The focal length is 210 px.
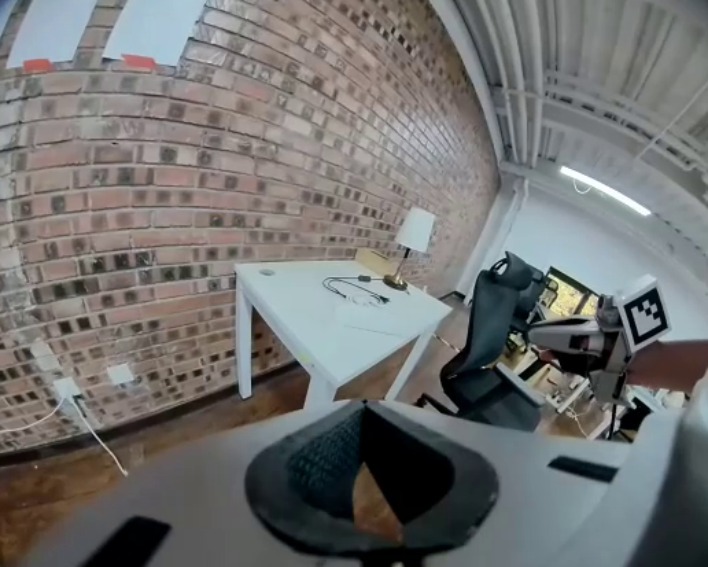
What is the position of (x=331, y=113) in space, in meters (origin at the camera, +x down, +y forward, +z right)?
(-0.662, 0.690, -0.091)

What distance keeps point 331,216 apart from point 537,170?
3337 mm

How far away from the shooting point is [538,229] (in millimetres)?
2758

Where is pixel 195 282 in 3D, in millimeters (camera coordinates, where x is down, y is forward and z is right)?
(-13, 630, -553)

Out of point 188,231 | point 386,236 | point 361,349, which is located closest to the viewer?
point 361,349

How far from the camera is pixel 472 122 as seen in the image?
58.02 inches

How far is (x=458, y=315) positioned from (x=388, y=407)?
347.0cm

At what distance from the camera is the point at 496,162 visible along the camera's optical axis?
2.442 m

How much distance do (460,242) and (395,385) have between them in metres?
2.323

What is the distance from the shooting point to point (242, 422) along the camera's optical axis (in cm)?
84.4

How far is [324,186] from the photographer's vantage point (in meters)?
0.843

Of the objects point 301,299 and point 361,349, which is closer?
point 361,349

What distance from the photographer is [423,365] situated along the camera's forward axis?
167.3 cm

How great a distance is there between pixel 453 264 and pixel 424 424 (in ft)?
10.735

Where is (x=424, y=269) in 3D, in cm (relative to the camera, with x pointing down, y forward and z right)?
(-15.4, 215.3, 75.4)

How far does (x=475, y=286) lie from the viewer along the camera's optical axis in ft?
2.814

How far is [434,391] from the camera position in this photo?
140.7cm

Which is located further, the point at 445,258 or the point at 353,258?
the point at 445,258

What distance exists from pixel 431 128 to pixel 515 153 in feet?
6.994

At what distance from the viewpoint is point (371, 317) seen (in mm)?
598

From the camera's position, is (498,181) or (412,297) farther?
(498,181)

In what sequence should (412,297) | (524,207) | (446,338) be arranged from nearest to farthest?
1. (412,297)
2. (446,338)
3. (524,207)

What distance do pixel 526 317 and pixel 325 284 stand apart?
10.237ft
